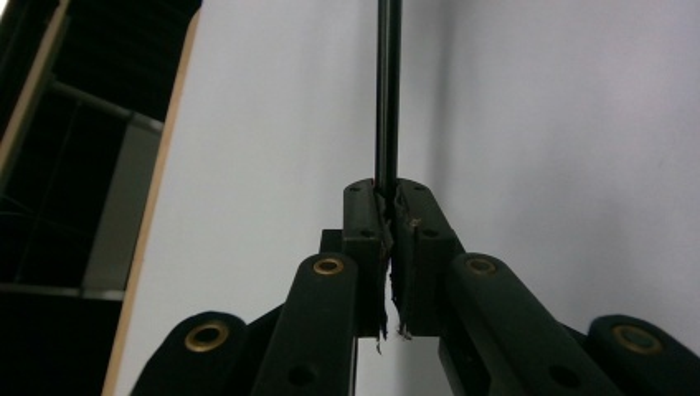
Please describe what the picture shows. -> A black two-fingered gripper with worn padding holds a thin, dark, upright item against a plain pale surface, with a dark area at the left.
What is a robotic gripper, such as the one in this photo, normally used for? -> Grasping and holding objects
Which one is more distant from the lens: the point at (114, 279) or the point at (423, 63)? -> The point at (114, 279).
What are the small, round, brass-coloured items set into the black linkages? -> Metal bushings or pivot rings
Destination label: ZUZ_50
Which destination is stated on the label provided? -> The stated destination is ZUZ_50.
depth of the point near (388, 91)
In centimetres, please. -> About 9.9 centimetres.
